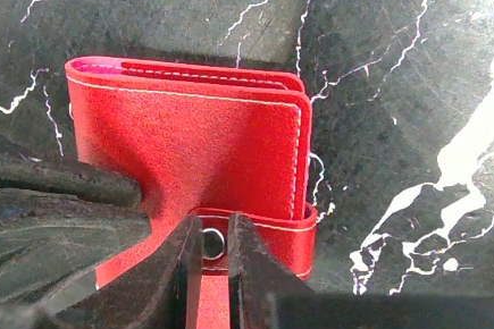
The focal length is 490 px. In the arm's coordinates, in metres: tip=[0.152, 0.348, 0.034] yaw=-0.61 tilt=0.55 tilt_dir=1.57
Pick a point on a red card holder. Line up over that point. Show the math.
Red card holder: at (195, 128)
Where the gripper would land: (218, 218)
Offset right in the picture ≈ -0.007 m
Offset up in the picture ≈ 0.029 m
Picture right, in the arm's axes = (cos(yaw), sin(yaw)) = (cos(-0.61), sin(-0.61)) = (0.820, -0.573)
Picture up, in the arm's axes = (-sin(yaw), cos(yaw)) = (0.573, 0.820)
Move = offset right * picture right + offset up * picture up = -0.007 * (0.820, -0.573) + 0.029 * (0.573, 0.820) = (0.011, 0.028) m
New position = tip + move = (0.152, 0.348) + (0.011, 0.028) = (0.163, 0.376) m
Distance to move = sqrt(0.011^2 + 0.028^2) = 0.030 m
Lined up to begin with (within 0.02 m)? 0.030 >= 0.02, so no
